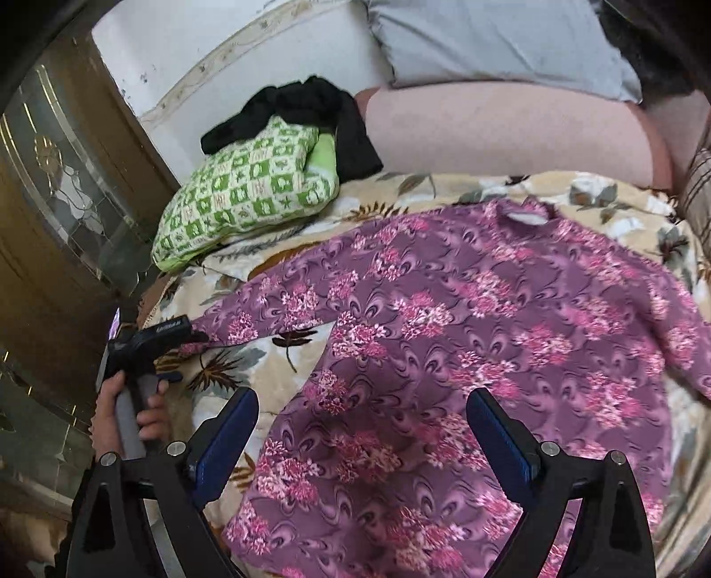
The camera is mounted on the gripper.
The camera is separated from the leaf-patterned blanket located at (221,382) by thirty-five centimetres.
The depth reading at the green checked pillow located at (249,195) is forty-six centimetres.
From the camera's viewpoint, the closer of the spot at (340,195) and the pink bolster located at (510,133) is the pink bolster located at (510,133).
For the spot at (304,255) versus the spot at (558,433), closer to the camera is the spot at (558,433).
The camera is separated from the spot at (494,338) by twenty-seven centimetres.
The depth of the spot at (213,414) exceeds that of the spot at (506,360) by four centimetres.
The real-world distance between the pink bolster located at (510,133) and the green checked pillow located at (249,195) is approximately fifty-one centimetres.
